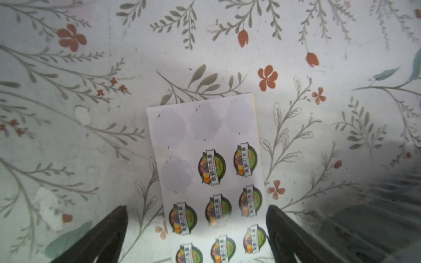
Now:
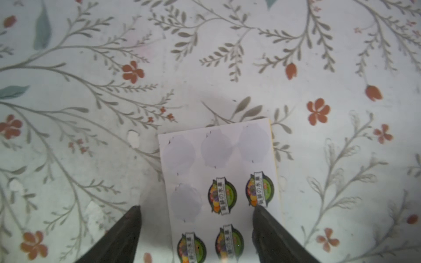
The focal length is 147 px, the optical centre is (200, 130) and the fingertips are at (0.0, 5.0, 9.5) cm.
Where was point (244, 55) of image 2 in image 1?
[197, 20]
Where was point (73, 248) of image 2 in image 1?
[25, 238]
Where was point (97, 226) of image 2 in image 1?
[52, 212]
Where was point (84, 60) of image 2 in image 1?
[3, 22]
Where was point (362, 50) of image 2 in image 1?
[304, 18]
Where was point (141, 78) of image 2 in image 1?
[83, 45]
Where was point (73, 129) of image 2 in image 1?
[2, 109]
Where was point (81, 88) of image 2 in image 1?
[5, 58]
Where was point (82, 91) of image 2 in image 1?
[8, 62]
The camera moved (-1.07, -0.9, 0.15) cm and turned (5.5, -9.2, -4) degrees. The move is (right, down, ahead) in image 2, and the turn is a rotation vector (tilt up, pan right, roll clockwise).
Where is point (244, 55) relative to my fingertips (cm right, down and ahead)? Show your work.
In image 1: (197, 20)
Lens distortion: small
Without the rotation = (197, 20) rotated by (-5.5, 9.2, 4) degrees = (227, 40)
Parallax in x = 227 - 244 = -17 px
Pixels from centre = 227 - 200 = 27 px
Depth = (focal length * move right - pixels from centre * move ahead) / parallax = (147 * (-1.07) - 27 * 0.15) / (-17) = (-157.29 - 4.05) / (-17) = -161.34 / (-17) = 9.5 cm
Right of the camera ≈ 2.9 cm
Down from the camera ≈ -4.5 cm
From the fingertips = (right, down, depth) - fingertips = (2.9, -4.5, 9.5) - (0.0, 5.0, 9.5) = (2.9, -9.5, 0.0) cm
Would the fingertips close on that exact spot? no
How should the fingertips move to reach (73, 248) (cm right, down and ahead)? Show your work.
In image 1: (25, 238)
Lens distortion: small, but non-square pixels can throw off triangulation
Depth by eye ≈ 9.5 cm
Right of the camera ≈ -8.2 cm
Down from the camera ≈ 7.2 cm
From the fingertips = (right, down, depth) - fingertips = (-8.2, 7.2, 9.5) - (0.0, 5.0, 9.5) = (-8.2, 2.2, 0.0) cm
Would the fingertips close on that exact spot? no
